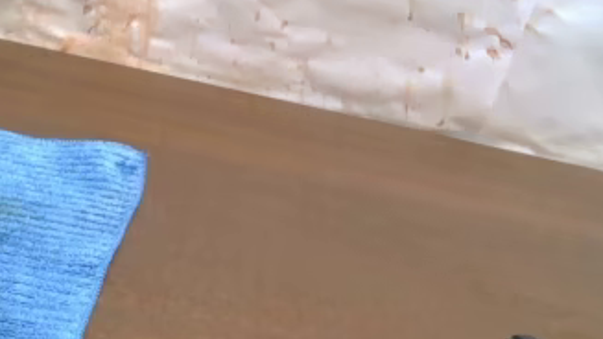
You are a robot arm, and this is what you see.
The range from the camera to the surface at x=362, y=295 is 15.7 inches.
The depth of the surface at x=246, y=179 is 18.8 inches.
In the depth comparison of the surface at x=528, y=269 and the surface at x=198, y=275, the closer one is the surface at x=198, y=275.
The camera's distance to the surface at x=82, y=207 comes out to 15.1 inches.
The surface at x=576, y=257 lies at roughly 20.5 inches from the camera.
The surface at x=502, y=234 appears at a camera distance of 20.3 inches.
